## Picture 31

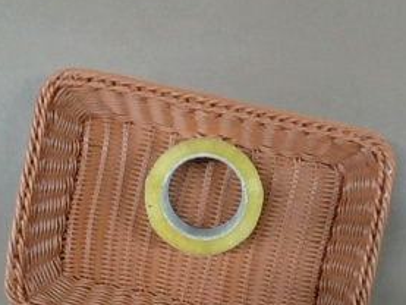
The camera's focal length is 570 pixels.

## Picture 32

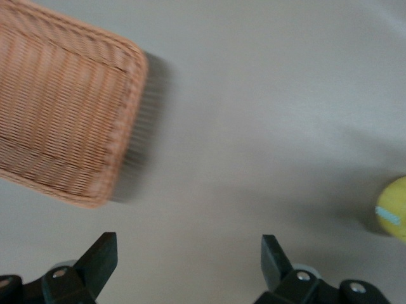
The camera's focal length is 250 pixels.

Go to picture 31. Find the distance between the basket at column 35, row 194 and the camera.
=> about 0.556 m
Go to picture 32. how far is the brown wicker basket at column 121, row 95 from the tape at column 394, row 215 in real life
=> about 0.463 m
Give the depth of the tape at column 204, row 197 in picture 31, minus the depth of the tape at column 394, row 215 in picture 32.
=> 0.222 m
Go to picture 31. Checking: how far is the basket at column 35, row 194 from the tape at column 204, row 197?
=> about 0.170 m
